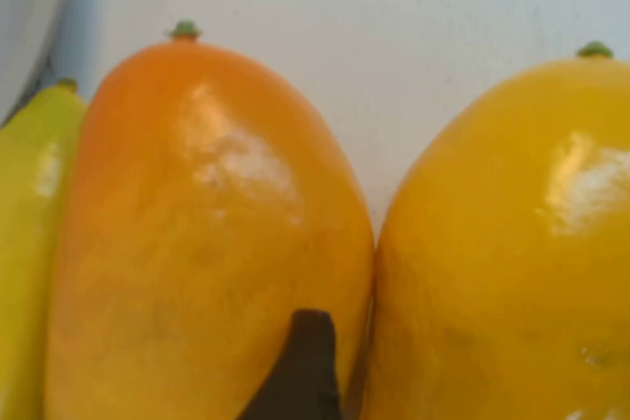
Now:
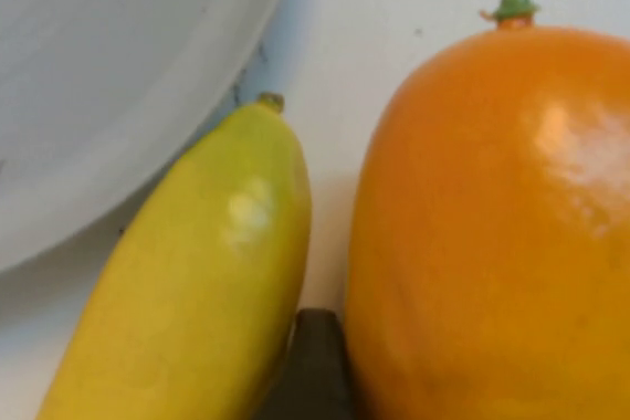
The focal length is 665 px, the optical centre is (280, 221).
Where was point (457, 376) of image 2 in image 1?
[91, 250]
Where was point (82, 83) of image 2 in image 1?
out of view
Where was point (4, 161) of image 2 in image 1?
out of view
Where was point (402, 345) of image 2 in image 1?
[72, 239]
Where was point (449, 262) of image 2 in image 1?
[90, 180]
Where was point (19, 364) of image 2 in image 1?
out of view
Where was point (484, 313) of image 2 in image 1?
[105, 208]
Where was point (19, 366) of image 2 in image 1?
out of view
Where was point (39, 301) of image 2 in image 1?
out of view
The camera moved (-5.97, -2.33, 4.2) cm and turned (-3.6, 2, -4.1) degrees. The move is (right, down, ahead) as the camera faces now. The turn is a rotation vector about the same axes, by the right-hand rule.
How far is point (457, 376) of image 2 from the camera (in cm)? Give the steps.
Match in image 1: (91, 250)
Lens distortion: small
With the camera's turn undone = (91, 250) rotated by (3.6, -2, 4.1) degrees = (66, 194)
Parallax in x = 66 − 457 = -391 px
Pixels from centre = 66 − 280 = -214 px
Depth = (focal length × move right − pixels from centre × move ahead) ÷ parallax = (665 × (-5.97) − (-214) × 4.2) ÷ (-391) = (-3970.05 − (-898.8)) ÷ (-391) = -3071.25 ÷ (-391) = 7.9 cm
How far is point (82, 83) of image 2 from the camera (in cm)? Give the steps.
Match in image 1: out of view, so can't triangulate
Depth by eye ≈ 12.8 cm
